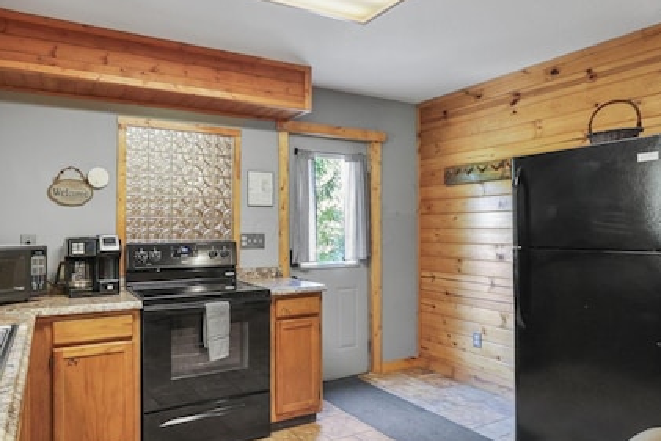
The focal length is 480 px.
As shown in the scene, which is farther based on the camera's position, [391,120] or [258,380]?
[391,120]

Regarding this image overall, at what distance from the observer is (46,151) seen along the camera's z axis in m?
2.89

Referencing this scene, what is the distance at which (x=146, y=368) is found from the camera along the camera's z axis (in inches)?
99.1

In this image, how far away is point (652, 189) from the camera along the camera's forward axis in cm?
221

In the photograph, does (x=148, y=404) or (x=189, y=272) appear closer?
(x=148, y=404)

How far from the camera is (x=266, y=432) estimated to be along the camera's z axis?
289 centimetres

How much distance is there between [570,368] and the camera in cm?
249

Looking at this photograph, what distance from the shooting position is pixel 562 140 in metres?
3.41

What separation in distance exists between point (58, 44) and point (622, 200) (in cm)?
301

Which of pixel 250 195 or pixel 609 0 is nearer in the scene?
pixel 609 0

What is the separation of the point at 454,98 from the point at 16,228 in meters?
3.47

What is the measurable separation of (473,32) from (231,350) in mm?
2402

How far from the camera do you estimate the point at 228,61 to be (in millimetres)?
3150

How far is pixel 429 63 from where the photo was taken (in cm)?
348

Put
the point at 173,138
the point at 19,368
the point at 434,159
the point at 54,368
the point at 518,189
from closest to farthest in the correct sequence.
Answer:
the point at 19,368 → the point at 54,368 → the point at 518,189 → the point at 173,138 → the point at 434,159

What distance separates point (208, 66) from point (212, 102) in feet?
0.85

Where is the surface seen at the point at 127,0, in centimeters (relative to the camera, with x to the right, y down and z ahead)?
(-104, -112, 239)

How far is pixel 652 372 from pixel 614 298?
0.34m

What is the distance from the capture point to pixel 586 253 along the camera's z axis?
2435 mm

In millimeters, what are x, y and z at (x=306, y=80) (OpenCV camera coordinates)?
(-180, -1000, 3451)

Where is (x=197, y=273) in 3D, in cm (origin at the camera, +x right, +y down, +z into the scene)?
(-90, 36, 314)

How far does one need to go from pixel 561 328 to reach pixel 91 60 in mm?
2958

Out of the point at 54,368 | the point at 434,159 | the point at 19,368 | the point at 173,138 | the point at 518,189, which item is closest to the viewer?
the point at 19,368
